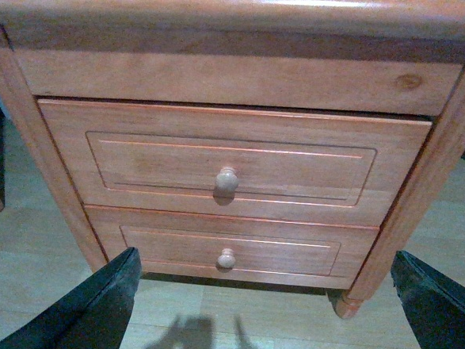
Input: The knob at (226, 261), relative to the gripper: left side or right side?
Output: left
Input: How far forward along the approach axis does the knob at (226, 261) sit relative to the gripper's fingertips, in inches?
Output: 10.6
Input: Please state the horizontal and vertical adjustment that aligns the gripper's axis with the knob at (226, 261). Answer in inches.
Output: left 1.0; down 9.4
